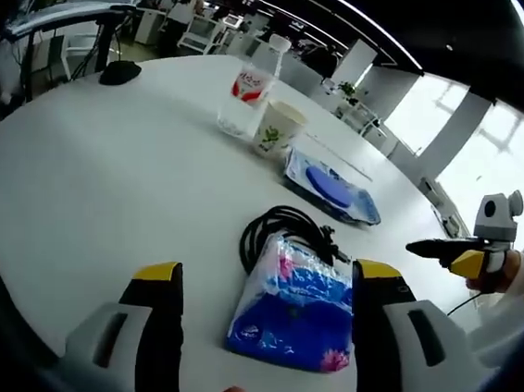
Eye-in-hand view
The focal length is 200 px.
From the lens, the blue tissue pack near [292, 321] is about 11 cm away.
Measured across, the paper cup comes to 5 cm.
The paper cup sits 27 cm from the camera.
